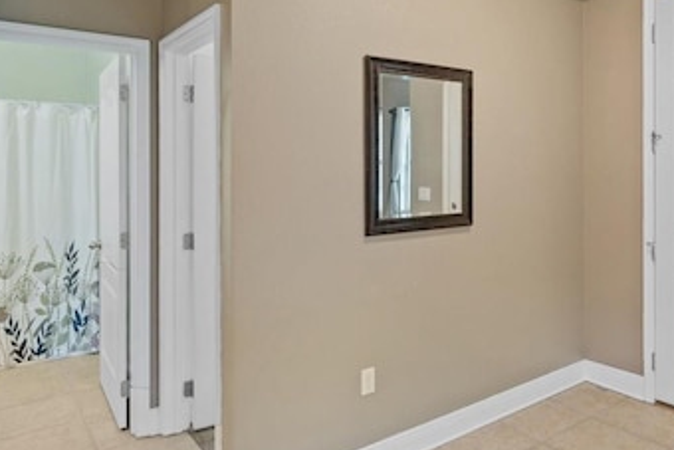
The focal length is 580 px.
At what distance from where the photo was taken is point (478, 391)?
120 inches

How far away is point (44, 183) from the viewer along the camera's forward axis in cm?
458

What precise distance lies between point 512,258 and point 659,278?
84 cm

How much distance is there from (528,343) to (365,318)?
118cm

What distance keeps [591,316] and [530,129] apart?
1.26 metres

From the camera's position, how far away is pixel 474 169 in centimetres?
292

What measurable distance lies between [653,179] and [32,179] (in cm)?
422

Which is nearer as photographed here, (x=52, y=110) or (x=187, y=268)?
(x=187, y=268)

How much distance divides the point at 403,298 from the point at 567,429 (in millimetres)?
1144

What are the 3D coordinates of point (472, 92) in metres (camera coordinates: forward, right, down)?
(2.86, 0.70, -0.68)

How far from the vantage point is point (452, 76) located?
109 inches

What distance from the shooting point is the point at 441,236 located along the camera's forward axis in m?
2.82

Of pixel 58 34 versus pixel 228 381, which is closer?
pixel 228 381

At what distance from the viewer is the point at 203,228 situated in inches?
124

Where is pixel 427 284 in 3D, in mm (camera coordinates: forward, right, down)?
(2797, 450, 285)

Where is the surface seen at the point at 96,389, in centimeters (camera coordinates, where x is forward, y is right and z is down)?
(390, -144, 100)

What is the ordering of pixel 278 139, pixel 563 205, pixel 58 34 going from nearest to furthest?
pixel 278 139
pixel 58 34
pixel 563 205

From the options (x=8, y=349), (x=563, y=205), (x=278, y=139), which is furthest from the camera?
(x=8, y=349)

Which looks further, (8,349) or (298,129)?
(8,349)

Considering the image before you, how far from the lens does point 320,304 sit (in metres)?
2.47

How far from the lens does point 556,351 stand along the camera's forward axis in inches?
133

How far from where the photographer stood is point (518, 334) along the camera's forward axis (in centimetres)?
319

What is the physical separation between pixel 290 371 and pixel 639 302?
2.07m
